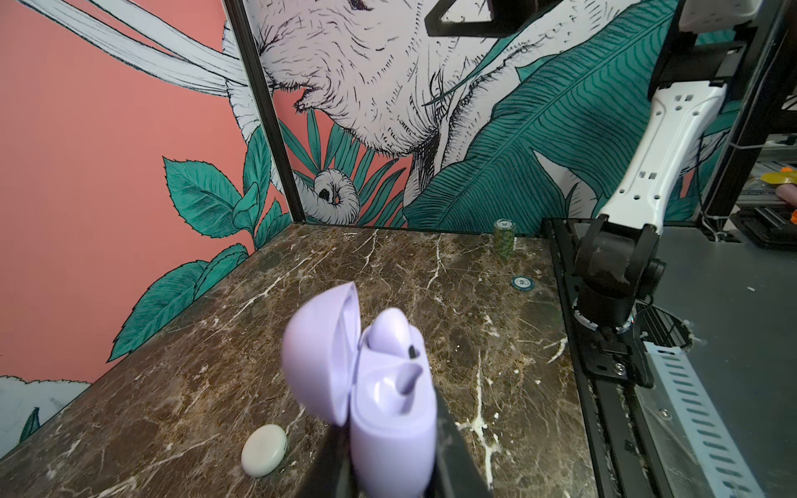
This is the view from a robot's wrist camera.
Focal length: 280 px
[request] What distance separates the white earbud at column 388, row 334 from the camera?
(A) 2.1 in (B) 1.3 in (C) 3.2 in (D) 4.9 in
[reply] C
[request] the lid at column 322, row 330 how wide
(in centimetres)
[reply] 1.9 cm
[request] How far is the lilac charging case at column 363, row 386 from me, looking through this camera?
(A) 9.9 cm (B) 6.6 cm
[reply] B
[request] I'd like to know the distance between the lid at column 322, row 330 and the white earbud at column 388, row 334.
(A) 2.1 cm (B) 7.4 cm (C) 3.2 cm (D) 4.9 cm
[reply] A
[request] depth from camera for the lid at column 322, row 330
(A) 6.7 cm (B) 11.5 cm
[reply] A
